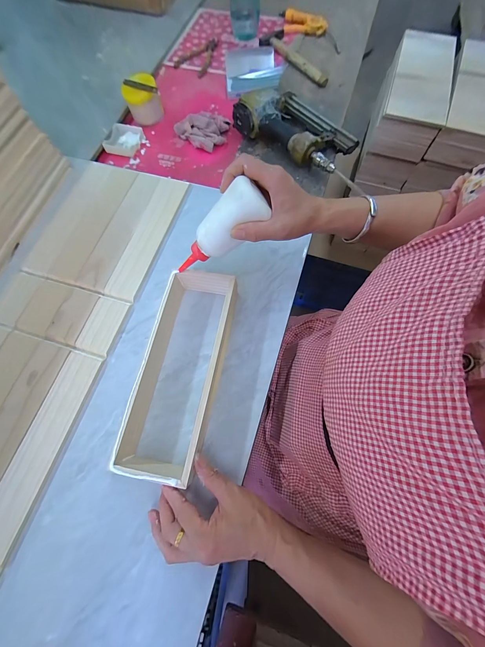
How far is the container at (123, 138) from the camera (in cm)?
57.0
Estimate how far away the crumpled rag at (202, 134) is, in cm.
54.1
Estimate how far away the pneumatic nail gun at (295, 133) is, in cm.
51.3
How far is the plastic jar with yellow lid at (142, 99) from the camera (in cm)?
56.8
